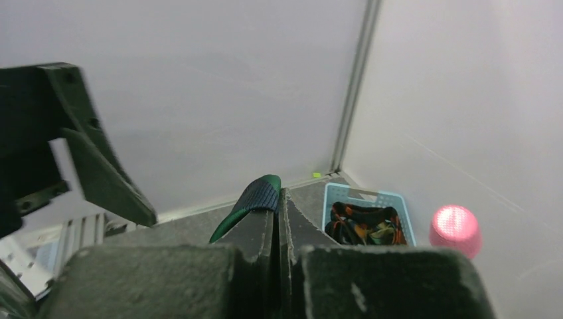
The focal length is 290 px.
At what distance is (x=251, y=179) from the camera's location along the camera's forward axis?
900 millimetres

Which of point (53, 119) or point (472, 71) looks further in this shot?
point (472, 71)

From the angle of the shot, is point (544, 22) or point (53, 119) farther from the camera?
point (544, 22)

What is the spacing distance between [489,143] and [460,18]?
25.1 cm

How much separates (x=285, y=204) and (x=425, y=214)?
71.7 centimetres

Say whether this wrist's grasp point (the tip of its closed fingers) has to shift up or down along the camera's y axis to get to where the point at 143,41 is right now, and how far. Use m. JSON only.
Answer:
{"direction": "up", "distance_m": 0.254}

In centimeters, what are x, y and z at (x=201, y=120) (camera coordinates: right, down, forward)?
(-19.6, -10.0, 71.6)

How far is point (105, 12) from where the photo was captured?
0.519 metres

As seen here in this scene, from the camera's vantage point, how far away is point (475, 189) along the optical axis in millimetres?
596

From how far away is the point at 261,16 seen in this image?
0.638 meters

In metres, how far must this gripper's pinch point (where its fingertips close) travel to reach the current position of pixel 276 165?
0.761

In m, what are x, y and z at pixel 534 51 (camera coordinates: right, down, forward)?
(0.420, -0.180, 0.471)

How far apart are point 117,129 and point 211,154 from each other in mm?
234

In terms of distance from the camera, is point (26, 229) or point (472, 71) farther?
point (26, 229)

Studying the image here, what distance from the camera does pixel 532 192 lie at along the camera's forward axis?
1.665 feet

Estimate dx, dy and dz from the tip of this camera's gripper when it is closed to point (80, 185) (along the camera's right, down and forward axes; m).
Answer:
(-0.146, 0.002, 0.061)

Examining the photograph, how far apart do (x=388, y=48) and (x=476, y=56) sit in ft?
0.746

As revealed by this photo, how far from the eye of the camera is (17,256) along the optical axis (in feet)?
1.359

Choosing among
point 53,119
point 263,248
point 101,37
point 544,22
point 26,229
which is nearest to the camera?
point 263,248

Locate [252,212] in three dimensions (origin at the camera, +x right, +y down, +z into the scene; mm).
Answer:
(-10, 19, 107)

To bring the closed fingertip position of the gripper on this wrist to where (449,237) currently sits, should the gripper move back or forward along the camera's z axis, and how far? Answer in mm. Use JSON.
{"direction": "forward", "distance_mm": 107}

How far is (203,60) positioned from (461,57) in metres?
0.541

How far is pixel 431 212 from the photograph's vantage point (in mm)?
706

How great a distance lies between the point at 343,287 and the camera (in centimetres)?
3.1

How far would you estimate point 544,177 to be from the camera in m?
0.488

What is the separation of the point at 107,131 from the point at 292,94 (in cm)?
46.1

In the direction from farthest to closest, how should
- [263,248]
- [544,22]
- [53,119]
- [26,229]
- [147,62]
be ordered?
[26,229] > [147,62] > [544,22] > [53,119] > [263,248]
